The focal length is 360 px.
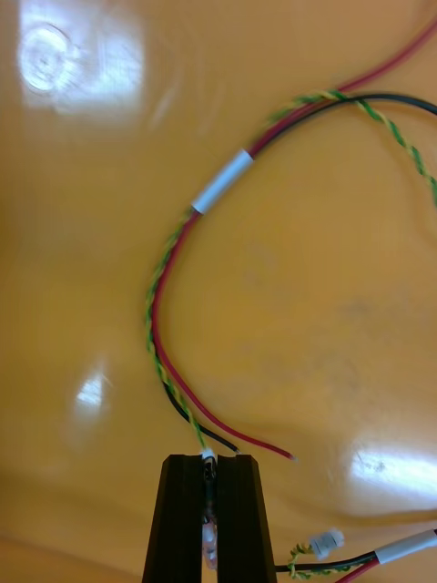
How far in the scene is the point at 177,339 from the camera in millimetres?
132

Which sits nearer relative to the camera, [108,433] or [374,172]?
[374,172]

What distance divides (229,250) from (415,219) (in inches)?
2.28

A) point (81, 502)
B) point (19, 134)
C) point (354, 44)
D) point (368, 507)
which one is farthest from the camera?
point (81, 502)

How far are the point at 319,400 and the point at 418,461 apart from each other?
1.74 inches

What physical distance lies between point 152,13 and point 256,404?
0.13 m

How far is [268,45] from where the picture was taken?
0.10 m

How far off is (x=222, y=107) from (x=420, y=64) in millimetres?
56

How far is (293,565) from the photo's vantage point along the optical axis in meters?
0.15

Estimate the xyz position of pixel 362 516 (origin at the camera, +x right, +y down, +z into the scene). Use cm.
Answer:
(6.1, 9.0, 14.2)

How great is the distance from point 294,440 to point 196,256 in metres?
0.08

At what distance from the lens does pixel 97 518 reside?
0.16m

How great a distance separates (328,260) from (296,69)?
58mm

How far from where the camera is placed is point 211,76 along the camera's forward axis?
107 mm

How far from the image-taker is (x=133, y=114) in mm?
113

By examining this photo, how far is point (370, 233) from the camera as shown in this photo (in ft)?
0.37

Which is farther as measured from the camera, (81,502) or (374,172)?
(81,502)

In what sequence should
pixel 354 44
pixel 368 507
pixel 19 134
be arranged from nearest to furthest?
pixel 354 44 → pixel 19 134 → pixel 368 507

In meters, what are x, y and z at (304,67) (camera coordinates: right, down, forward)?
(0.027, -0.064, 0.103)

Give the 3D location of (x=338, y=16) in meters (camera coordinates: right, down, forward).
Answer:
(0.035, -0.076, 0.098)

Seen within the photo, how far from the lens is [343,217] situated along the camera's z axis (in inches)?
4.41

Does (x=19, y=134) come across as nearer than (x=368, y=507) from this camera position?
Yes

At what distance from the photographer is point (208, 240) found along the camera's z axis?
4.74 inches
